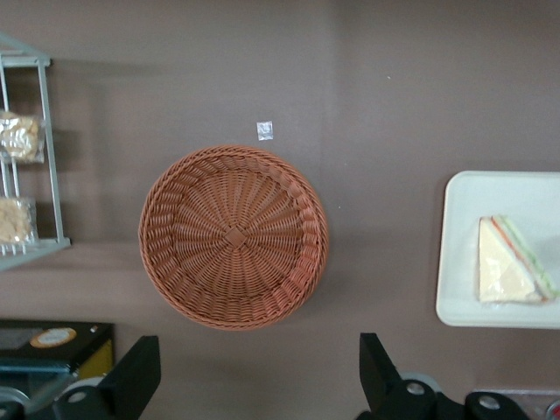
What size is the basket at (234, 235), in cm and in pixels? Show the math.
Physical size ≈ 29.2 cm
Edges: (139, 237), (327, 237)
Size in the image = 327 - 139 = 188 px
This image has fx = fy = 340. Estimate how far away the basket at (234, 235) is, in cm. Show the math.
Distance = focal length · physical size / size in the image = 340 · 29.2 / 188 = 52.8 cm
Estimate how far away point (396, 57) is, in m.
0.54
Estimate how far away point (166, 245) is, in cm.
56.3
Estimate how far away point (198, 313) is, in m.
0.55
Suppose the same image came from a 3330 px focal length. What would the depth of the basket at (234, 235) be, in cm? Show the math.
Distance = focal length · physical size / size in the image = 3330 · 29.2 / 188 = 517.2 cm
